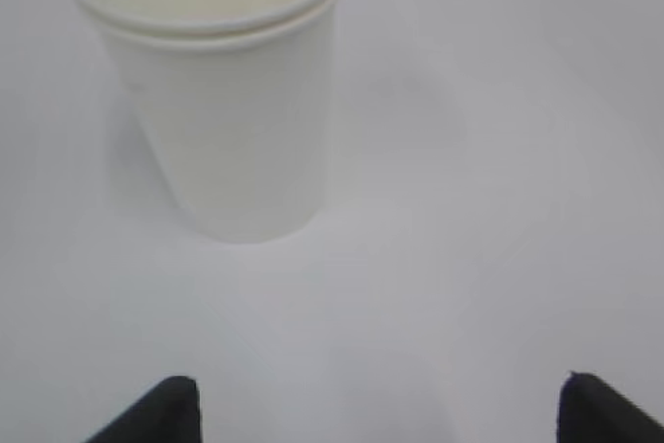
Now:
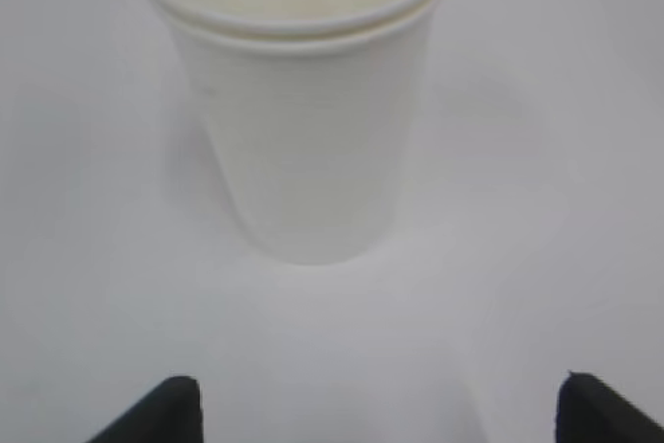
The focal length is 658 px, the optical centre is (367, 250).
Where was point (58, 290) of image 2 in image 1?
[9, 281]
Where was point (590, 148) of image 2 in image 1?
[497, 127]
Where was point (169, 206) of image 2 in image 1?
[111, 198]
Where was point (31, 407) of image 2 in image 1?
out of view
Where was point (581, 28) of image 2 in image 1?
[488, 19]
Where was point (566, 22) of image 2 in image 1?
[475, 13]
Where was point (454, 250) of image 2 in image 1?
[377, 224]
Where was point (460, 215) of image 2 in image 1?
[382, 192]
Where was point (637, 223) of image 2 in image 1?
[537, 191]
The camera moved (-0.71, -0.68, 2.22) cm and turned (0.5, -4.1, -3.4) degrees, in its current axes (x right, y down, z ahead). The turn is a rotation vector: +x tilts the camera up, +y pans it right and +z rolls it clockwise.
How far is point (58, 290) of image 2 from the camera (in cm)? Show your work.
Same point in image 1: (9, 281)
Lens distortion: small
Without the rotation = (9, 281) rotated by (-0.5, 4.1, 3.4) degrees = (66, 266)
Shift in y = 266 - 290 = -24 px
Pixels from centre = 266 - 250 = 16 px
Depth = (focal length * move down - pixels from centre * move ahead) / shift = (658 * (-0.68) - 16 * 2.22) / (-24) = (-447.44 - 35.52) / (-24) = -482.96 / (-24) = 20.1 cm
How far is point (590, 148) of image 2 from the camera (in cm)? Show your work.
Same point in image 1: (497, 127)
Lens distortion: small
Without the rotation = (497, 127) rotated by (-0.5, 4.1, 3.4) degrees = (554, 140)
Shift in x = 554 - 590 = -36 px
Pixels from centre = 554 - 367 = 187 px
Depth = (focal length * move right - pixels from centre * move ahead) / shift = (658 * (-0.71) - 187 * 2.22) / (-36) = (-467.18 - 415.14) / (-36) = -882.32 / (-36) = 24.5 cm
